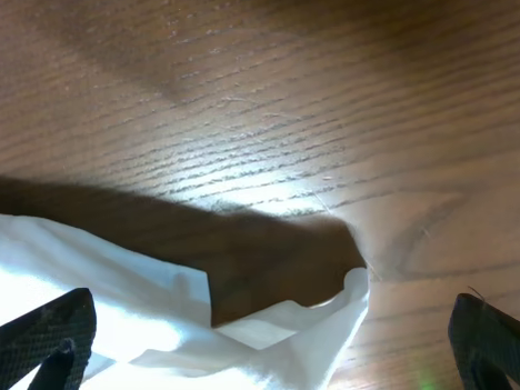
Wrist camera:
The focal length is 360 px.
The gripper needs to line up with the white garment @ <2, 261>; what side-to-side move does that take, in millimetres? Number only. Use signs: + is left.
106
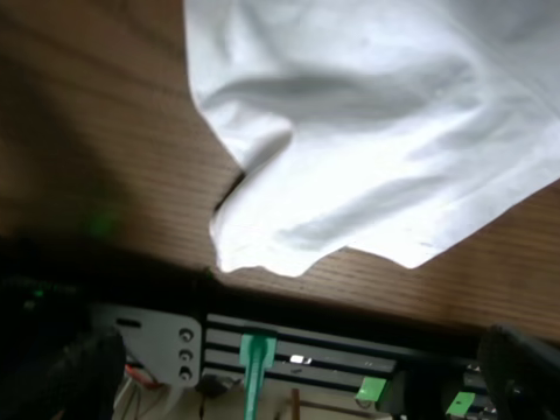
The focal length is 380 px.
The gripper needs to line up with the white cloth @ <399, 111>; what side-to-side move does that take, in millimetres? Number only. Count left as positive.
-47
